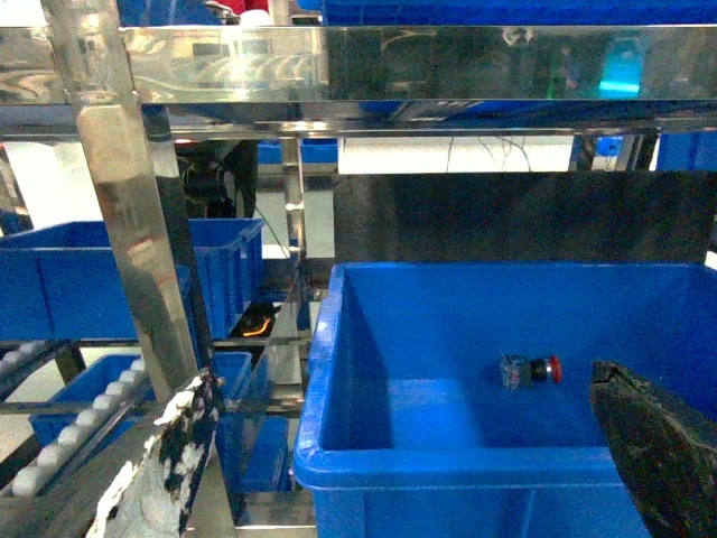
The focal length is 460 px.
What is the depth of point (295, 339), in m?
0.926
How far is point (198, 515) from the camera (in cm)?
39.9
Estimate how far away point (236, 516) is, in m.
0.418
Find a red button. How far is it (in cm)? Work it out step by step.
Position in the image: (529, 371)
Endpoints: (500, 372), (561, 372)
Span in pixels = 561 − 500 = 61 px
Real span ≈ 7.7 cm
Distance = focal length × real span ÷ span in pixels = 460 × 7.7 ÷ 61 = 58.1 cm
